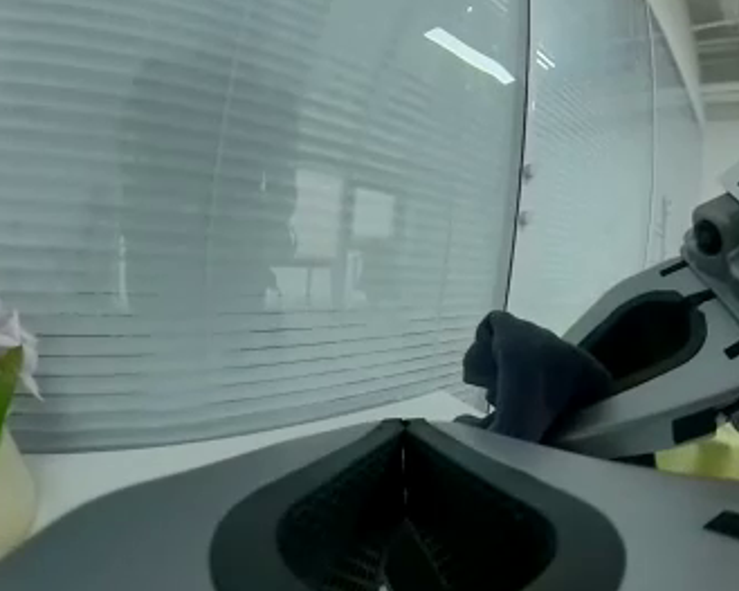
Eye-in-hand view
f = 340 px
The surface at (x=259, y=291) sits 40.0 cm from the camera.
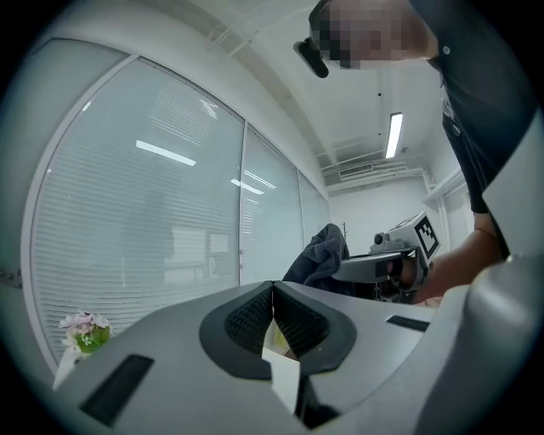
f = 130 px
The surface at (x=206, y=136) sits 70.4 cm from the camera.
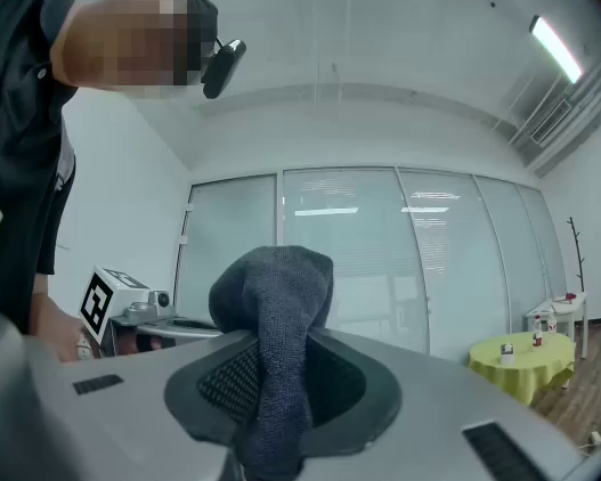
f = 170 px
The surface at (x=303, y=170) sits 148.3 cm from the camera.
